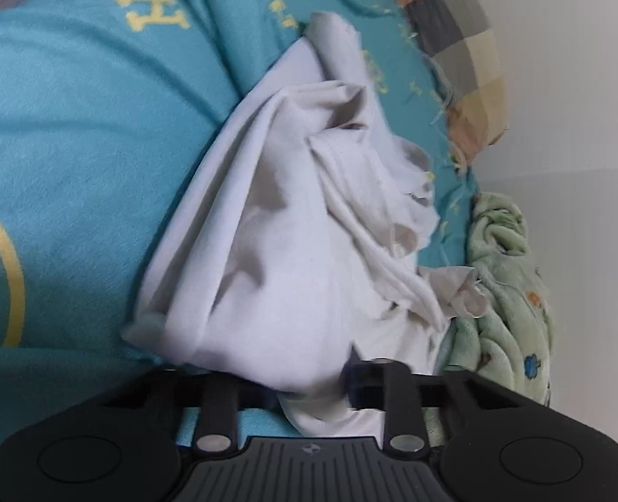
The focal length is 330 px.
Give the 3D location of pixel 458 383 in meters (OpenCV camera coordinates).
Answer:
(0.043, 0.038, 0.083)

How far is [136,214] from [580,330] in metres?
1.117

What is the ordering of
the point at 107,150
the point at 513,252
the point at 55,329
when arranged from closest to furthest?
the point at 55,329 < the point at 107,150 < the point at 513,252

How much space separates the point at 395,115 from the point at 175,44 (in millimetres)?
375

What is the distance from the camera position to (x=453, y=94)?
834 mm

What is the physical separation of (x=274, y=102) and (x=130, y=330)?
139 mm

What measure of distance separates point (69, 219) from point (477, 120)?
3.600ft

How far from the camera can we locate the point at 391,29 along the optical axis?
545 mm

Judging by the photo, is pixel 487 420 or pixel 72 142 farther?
pixel 72 142

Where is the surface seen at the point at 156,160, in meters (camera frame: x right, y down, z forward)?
(-0.077, -0.047, 0.152)

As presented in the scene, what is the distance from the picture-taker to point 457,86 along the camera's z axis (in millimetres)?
829

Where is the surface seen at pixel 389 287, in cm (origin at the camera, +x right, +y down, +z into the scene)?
(5.4, 2.5, 21.9)

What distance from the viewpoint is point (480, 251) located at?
774mm

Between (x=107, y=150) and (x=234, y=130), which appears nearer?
(x=107, y=150)

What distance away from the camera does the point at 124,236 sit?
13.5 centimetres

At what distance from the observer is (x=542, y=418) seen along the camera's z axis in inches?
2.22

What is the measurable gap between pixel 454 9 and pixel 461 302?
2.974 feet

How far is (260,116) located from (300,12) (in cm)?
21.5

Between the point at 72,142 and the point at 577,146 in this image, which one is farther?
the point at 577,146

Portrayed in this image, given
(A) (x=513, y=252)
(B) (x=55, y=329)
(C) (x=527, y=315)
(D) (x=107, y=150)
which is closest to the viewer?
(B) (x=55, y=329)

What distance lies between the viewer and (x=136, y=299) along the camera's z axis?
0.135 meters

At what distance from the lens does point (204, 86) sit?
17.7 centimetres

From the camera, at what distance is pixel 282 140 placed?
16.3 centimetres
